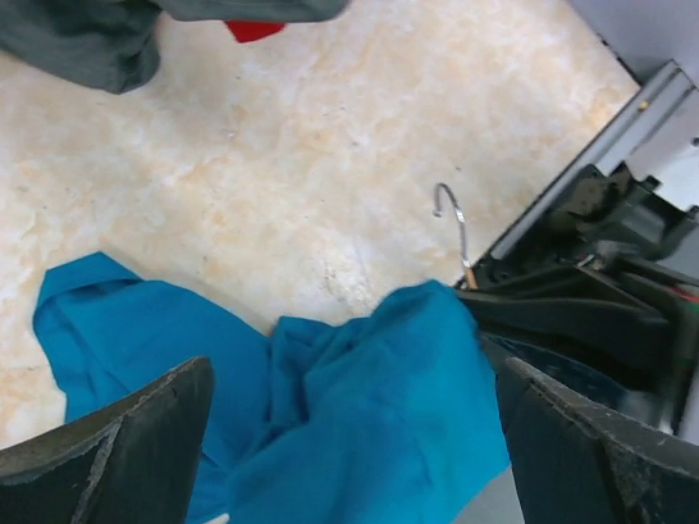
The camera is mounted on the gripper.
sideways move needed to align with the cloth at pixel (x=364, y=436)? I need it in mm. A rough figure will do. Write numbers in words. right four millimetres
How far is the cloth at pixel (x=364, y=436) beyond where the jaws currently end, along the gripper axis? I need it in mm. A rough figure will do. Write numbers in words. twenty-three millimetres
